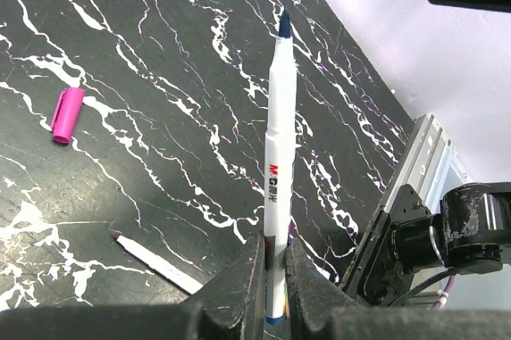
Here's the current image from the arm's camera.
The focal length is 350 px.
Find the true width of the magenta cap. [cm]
Something like 1.6 cm.
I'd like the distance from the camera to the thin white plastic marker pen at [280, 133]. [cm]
The depth is 10.9 cm.
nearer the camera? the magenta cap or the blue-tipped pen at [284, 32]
I'd say the blue-tipped pen.
